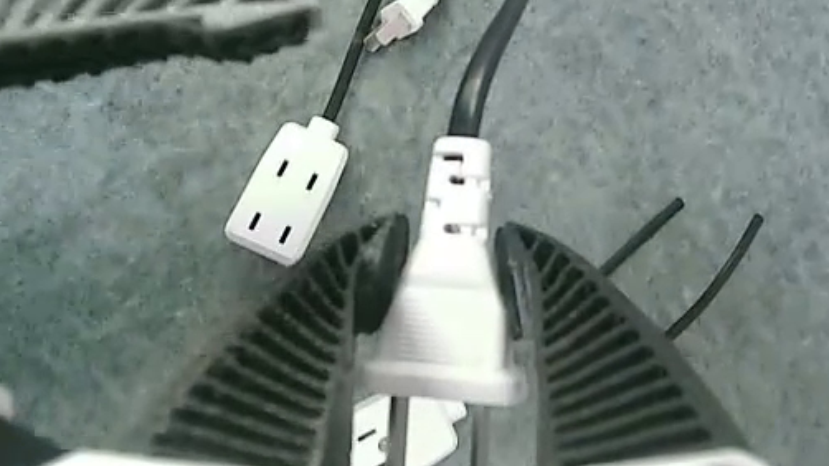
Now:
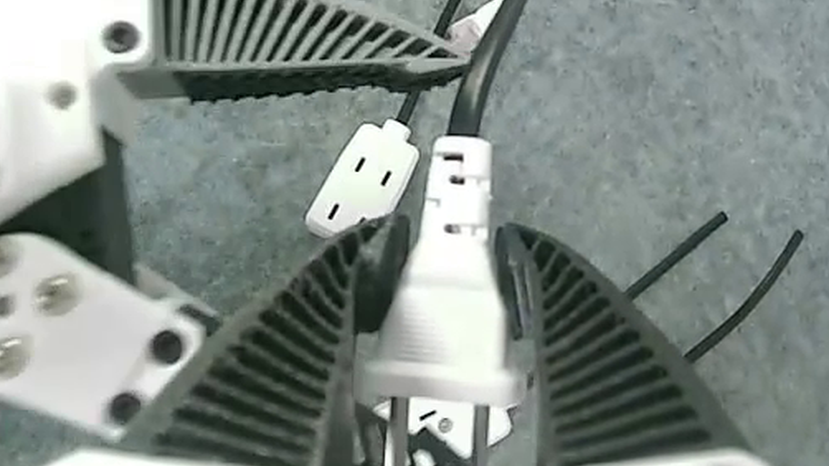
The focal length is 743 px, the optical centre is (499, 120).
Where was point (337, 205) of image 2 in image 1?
[259, 214]
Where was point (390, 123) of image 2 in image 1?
[316, 120]
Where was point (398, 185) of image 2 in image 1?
[325, 189]
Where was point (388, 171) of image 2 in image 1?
[314, 173]
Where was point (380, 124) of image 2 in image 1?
[305, 122]
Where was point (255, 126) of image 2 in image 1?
[167, 130]
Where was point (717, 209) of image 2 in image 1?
[672, 194]
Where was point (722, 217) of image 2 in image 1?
[678, 203]
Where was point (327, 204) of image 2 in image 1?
[248, 212]
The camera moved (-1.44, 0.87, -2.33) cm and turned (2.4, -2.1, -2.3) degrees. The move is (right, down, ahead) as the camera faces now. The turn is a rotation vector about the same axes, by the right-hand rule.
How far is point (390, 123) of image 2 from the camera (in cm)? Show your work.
Match in image 1: (316, 120)
Lens distortion: small
Without the rotation = (316, 120) rotated by (-2.4, 2.1, 2.3) degrees = (344, 144)
Parallax in x = 344 - 390 = -46 px
Pixels from centre = 344 - 499 = -155 px
Depth = (focal length · move right - pixels from centre · move ahead) / parallax = (743 · (-1.44) - (-155) · (-2.33)) / (-46) = (-1069.92 - 361.15) / (-46) = -1431.07 / (-46) = 31.1 cm
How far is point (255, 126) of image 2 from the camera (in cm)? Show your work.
Match in image 1: (167, 130)
Lens distortion: small
Without the rotation = (167, 130) rotated by (-2.4, 2.1, 2.3) degrees = (198, 148)
Parallax in x = 198 - 255 = -57 px
Pixels from centre = 198 - 499 = -301 px
Depth = (focal length · move right - pixels from centre · move ahead) / parallax = (743 · (-1.44) - (-301) · (-2.33)) / (-57) = (-1069.92 - 701.33) / (-57) = -1771.25 / (-57) = 31.1 cm
